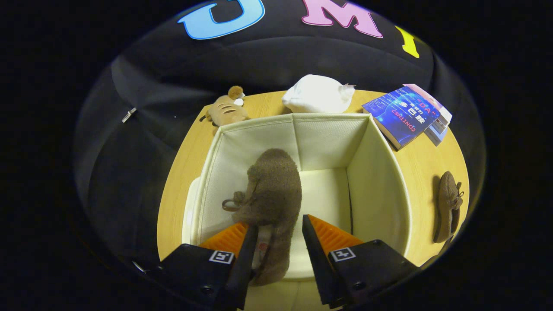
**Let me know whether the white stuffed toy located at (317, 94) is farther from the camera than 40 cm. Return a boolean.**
false

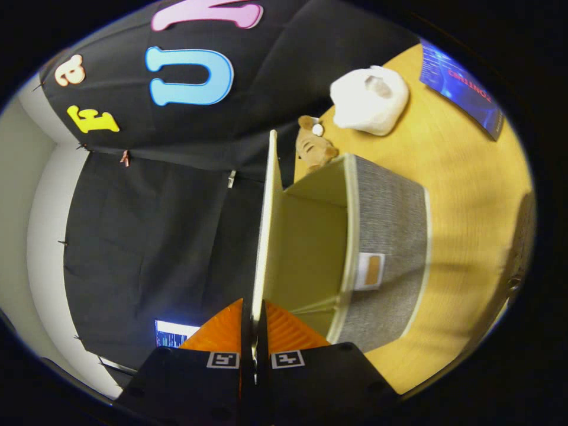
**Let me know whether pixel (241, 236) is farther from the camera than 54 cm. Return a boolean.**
true

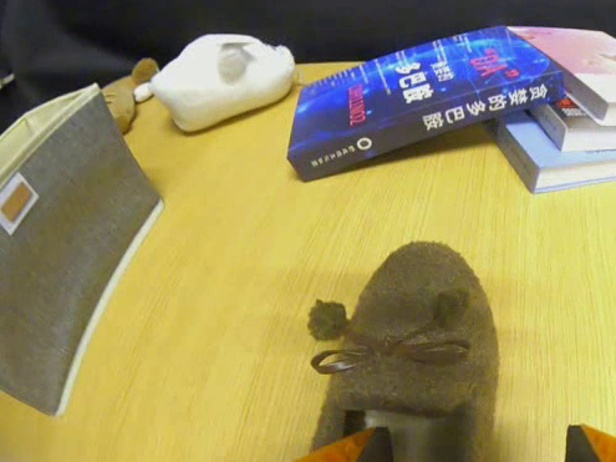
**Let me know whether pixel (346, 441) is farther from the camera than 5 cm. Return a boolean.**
true

